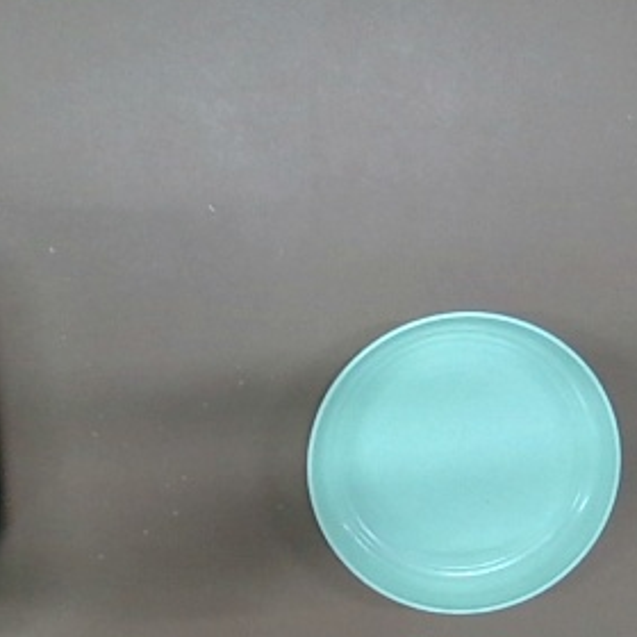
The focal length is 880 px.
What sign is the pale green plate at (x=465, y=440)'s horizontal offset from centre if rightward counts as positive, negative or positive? positive
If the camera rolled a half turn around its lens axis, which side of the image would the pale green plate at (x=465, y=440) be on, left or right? left
